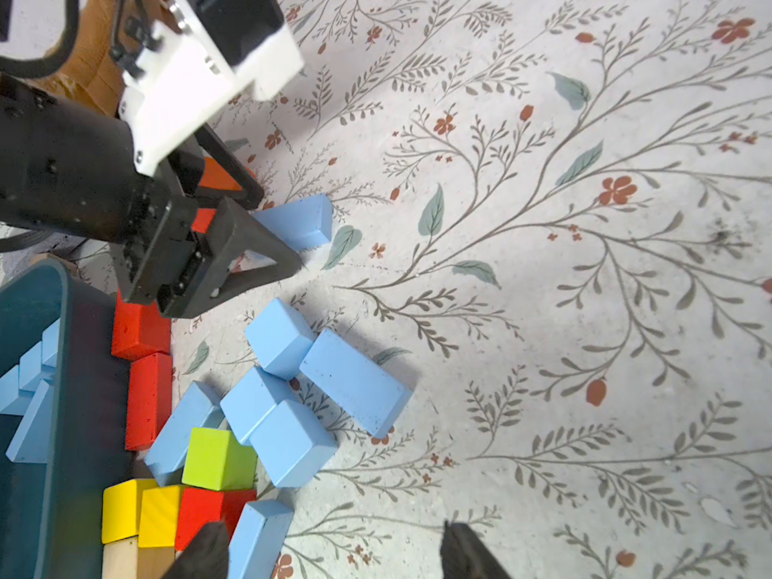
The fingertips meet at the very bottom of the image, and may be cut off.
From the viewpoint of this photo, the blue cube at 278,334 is 0.227 m away.
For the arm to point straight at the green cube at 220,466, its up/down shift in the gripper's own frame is 0.076 m down.
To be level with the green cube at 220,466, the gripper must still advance 0.100 m.
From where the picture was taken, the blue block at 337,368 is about 0.220 m away.
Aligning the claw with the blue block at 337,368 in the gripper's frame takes 0.001 m left and 0.031 m down.
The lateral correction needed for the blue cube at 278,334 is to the left.
